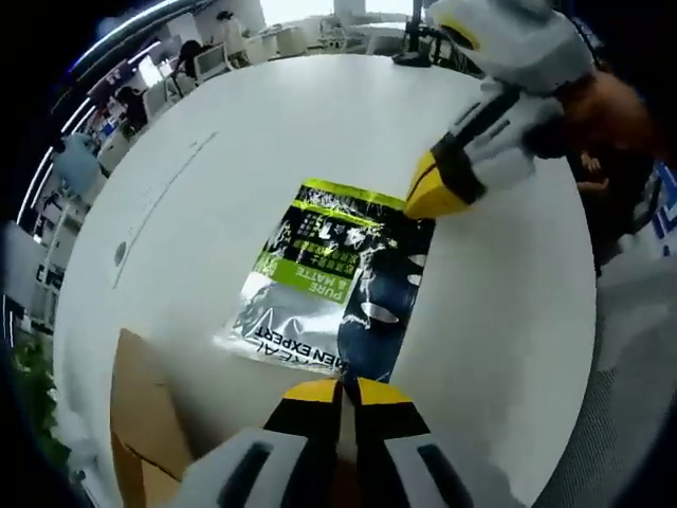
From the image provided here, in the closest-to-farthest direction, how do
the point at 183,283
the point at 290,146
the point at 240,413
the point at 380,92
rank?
the point at 240,413 < the point at 183,283 < the point at 290,146 < the point at 380,92

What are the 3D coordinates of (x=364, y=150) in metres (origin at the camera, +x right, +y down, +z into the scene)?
(0.016, -0.126, 0.201)

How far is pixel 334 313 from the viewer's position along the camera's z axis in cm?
14.7

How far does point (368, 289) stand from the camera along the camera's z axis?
0.151 metres

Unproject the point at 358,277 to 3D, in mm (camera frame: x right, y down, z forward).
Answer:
(6, 2, 155)

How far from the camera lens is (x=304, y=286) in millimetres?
156

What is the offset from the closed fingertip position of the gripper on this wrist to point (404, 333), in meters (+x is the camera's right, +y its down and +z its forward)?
(0.039, -0.013, 0.014)

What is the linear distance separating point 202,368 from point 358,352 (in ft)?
0.416

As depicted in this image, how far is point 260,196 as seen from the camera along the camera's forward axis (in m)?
0.191

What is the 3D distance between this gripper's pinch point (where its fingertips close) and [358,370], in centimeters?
1.6

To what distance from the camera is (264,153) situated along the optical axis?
8.49 inches

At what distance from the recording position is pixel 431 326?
5.45 inches

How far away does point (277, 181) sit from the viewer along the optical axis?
196 mm

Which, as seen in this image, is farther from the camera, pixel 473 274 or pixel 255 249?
pixel 255 249

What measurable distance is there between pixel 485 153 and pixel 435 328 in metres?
0.110

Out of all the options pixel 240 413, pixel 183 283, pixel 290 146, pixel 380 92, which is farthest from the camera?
pixel 380 92

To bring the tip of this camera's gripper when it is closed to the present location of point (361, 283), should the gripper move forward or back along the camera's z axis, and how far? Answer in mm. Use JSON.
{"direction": "forward", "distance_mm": 29}

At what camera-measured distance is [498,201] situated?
0.553 feet

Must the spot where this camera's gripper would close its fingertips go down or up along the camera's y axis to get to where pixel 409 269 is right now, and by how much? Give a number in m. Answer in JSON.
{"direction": "up", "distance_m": 0.055}

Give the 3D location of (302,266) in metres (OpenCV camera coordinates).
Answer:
(-0.034, -0.007, 0.161)

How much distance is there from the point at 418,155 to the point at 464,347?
18.3cm

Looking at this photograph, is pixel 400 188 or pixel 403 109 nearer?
pixel 400 188

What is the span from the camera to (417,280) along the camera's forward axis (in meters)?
0.150

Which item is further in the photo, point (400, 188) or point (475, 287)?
point (400, 188)

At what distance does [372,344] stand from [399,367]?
2.3 cm

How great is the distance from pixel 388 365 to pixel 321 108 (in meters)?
0.317

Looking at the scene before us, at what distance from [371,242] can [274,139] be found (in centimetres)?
18.9
